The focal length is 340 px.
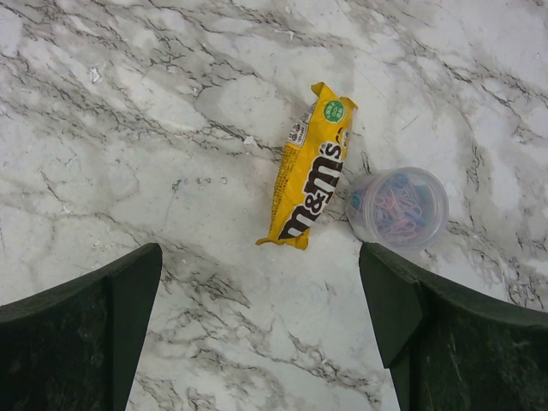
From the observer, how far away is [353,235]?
0.916 feet

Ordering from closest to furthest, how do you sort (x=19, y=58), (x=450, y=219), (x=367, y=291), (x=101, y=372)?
(x=101, y=372)
(x=367, y=291)
(x=19, y=58)
(x=450, y=219)

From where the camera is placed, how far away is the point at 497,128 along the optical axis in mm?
296

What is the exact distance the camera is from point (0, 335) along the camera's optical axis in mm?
61

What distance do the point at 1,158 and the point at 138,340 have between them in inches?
8.02

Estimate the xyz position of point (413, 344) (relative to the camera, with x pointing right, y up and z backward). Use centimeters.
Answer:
(3.9, -3.9, -9.5)

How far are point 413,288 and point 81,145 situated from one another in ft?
0.807

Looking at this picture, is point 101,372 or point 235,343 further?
point 235,343

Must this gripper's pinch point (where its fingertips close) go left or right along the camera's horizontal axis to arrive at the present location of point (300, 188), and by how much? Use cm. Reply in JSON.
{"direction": "right", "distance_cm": 2.4}

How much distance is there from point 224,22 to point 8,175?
19.5 cm

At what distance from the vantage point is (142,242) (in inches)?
10.00

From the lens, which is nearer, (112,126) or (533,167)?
(112,126)

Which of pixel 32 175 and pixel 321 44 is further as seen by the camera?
pixel 321 44

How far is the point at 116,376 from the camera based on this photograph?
0.343 feet

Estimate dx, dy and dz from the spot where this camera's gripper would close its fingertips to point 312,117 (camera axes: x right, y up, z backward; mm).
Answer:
(32, 79, -82)

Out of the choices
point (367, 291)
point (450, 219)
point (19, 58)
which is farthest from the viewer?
point (450, 219)

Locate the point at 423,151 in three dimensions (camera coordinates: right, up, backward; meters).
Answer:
(0.126, 0.048, -0.286)

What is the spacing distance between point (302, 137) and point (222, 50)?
0.315 ft

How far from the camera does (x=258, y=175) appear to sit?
0.266 metres

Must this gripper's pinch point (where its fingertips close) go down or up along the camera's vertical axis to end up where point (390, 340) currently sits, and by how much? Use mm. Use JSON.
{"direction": "down", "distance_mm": 26}

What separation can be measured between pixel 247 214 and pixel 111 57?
6.06 inches

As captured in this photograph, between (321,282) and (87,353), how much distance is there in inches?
8.19

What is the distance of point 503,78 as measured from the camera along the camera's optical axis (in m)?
0.296

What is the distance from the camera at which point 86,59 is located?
0.801 feet

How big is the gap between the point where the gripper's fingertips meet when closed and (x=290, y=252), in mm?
125

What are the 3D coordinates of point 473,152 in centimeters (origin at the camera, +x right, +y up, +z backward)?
(17.3, 4.8, -29.4)

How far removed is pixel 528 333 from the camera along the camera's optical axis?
52 mm
